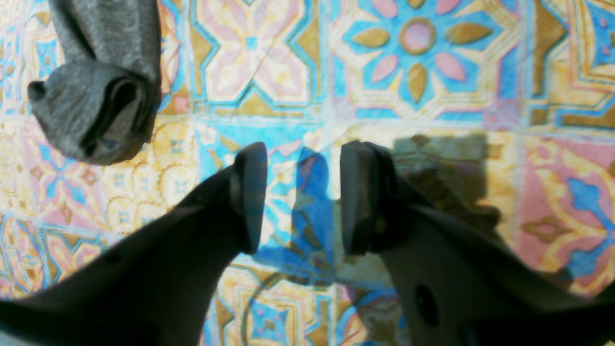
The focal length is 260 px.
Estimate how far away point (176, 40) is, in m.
0.18
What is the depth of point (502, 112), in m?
0.14
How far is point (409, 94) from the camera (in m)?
0.15
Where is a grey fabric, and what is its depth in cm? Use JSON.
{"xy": [94, 101], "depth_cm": 16.4}
